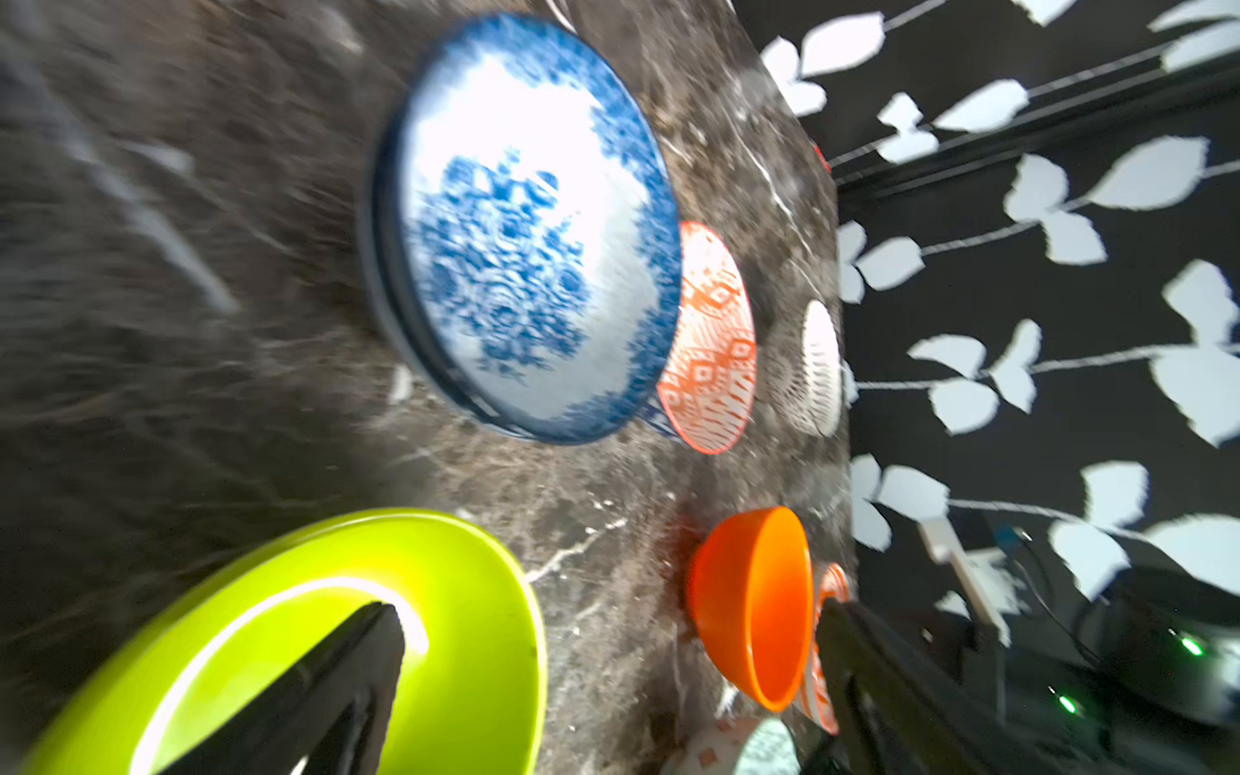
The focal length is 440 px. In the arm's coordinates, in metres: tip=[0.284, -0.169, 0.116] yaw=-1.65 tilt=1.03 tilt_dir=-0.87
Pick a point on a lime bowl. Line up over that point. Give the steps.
Lime bowl: pixel (472, 633)
Where the gripper would land: (452, 574)
Offset right in the picture ≈ 0.014 m
Offset up in the picture ≈ -0.022 m
Picture right, in the arm's axes = (cos(yaw), sin(yaw)) = (cos(-1.65), sin(-1.65)) = (-0.079, -0.997)
Picture up, in the arm's axes = (-sin(yaw), cos(yaw)) = (0.997, -0.079)
Move = offset right × picture right + offset up × picture up = 0.014 × (-0.079, -0.997) + (-0.022) × (0.997, -0.079) = (-0.023, -0.012) m
Goal = tip + move = (0.284, -0.169) + (-0.023, -0.012) = (0.261, -0.181) m
Length of the move = √((-0.023)² + (-0.012)²) = 0.026 m
Lined up before moving (within 0.02 m)? 0.026 ≥ 0.02, so no
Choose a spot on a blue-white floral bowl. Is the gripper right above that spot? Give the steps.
Blue-white floral bowl: pixel (530, 228)
Where the gripper would land: (452, 574)
Offset right in the picture ≈ 0.028 m
Offset up in the picture ≈ 0.120 m
Picture right, in the arm's axes = (cos(yaw), sin(yaw)) = (cos(-1.65), sin(-1.65)) = (-0.079, -0.997)
Picture up, in the arm's axes = (-sin(yaw), cos(yaw)) = (0.997, -0.079)
Move = offset right × picture right + offset up × picture up = 0.028 × (-0.079, -0.997) + 0.120 × (0.997, -0.079) = (0.117, -0.037) m
Goal = tip + move = (0.284, -0.169) + (0.117, -0.037) = (0.401, -0.206) m
Length of the move = √(0.117² + (-0.037)²) = 0.123 m
Lined up (within 0.02 m)? 0.123 ≥ 0.02, so no
